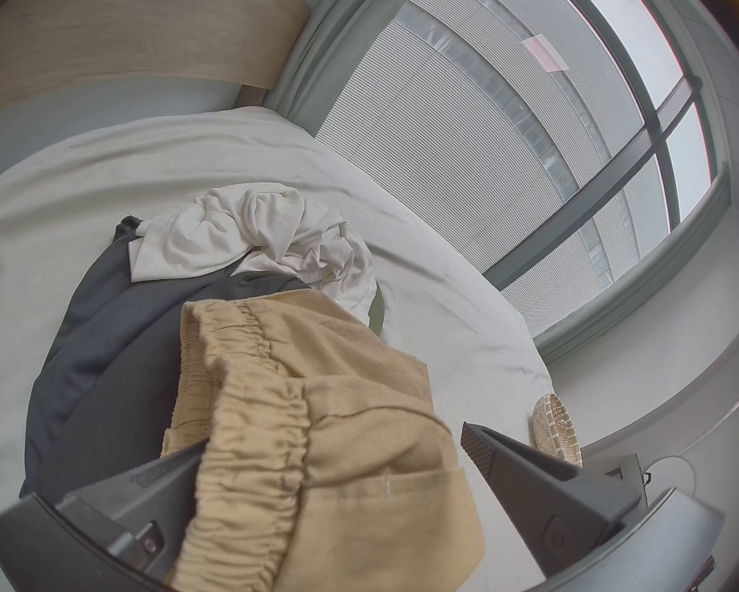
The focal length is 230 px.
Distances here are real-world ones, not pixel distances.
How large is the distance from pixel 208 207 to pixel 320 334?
19.4 cm

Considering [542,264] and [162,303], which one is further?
[542,264]

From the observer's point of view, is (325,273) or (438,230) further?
(438,230)

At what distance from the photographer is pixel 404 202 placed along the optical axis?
1.193 m

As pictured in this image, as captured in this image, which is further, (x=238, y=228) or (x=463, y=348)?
(x=463, y=348)

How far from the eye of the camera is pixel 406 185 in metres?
1.131

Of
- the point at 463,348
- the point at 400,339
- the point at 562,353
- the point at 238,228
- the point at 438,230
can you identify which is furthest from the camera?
the point at 562,353

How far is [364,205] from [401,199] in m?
0.617

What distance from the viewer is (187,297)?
0.148 m

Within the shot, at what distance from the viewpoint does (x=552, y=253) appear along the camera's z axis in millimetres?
1248

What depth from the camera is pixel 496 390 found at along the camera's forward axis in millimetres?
499

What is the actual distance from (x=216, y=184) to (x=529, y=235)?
1.620 meters

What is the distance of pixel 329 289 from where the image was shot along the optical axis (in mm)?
292

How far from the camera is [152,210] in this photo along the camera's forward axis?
7.83 inches

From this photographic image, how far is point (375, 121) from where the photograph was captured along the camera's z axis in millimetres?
934

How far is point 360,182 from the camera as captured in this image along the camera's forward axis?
806 millimetres

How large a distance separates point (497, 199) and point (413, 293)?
107.7 cm

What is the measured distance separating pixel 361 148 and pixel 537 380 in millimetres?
1310

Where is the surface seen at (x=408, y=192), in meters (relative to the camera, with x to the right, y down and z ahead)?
(0.207, -0.536, 1.154)

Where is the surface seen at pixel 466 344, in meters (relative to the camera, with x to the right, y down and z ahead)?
(0.232, 0.111, 0.526)

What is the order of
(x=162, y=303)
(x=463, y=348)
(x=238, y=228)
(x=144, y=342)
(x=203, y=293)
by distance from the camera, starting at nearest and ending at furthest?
(x=144, y=342) < (x=162, y=303) < (x=203, y=293) < (x=238, y=228) < (x=463, y=348)

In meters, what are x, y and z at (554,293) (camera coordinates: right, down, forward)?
(1.325, -0.042, 1.425)

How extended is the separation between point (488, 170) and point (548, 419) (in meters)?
1.155
